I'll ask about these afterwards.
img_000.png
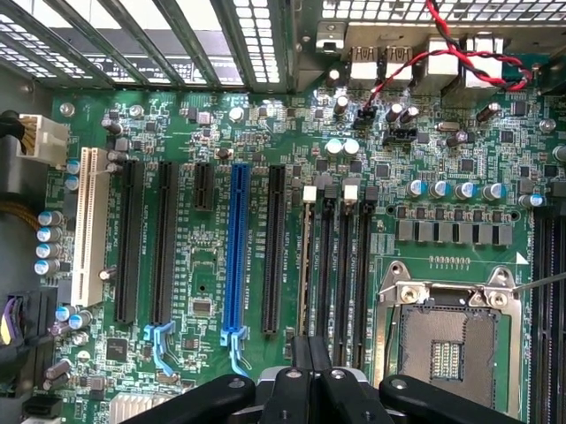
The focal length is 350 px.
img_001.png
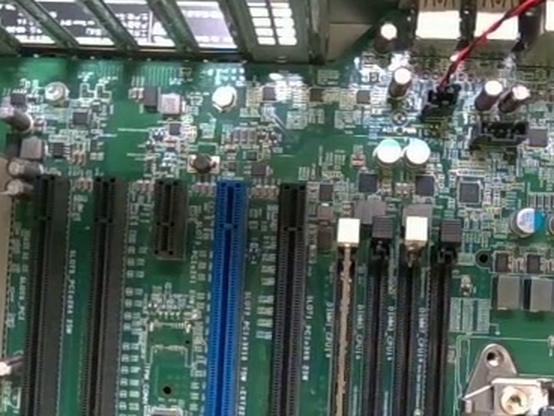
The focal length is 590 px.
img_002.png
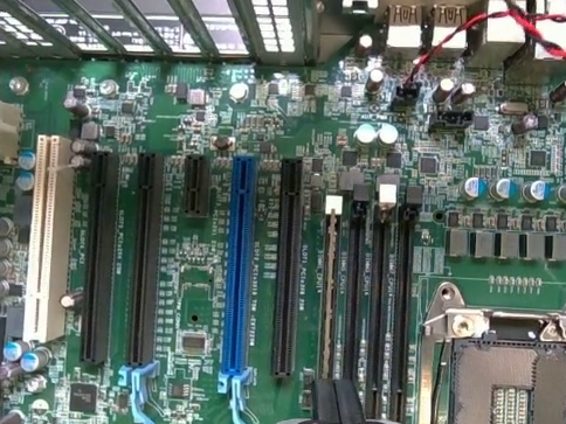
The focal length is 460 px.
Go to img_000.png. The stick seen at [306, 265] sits 0.19 m from the camera.
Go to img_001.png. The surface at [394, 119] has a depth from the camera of 0.20 m.
